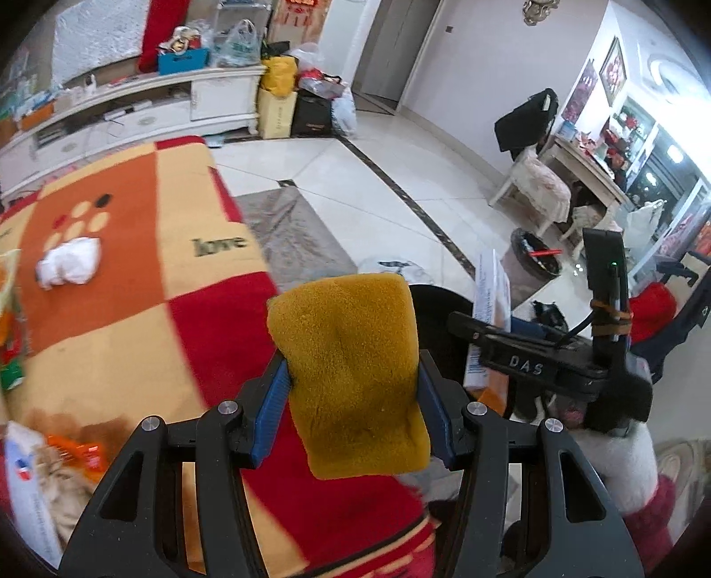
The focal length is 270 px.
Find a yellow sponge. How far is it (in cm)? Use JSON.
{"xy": [344, 334], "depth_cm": 10.8}
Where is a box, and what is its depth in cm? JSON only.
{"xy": [275, 111], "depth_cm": 135.9}
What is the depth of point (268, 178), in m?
1.21
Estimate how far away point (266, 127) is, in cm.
142.5
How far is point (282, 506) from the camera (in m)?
0.14
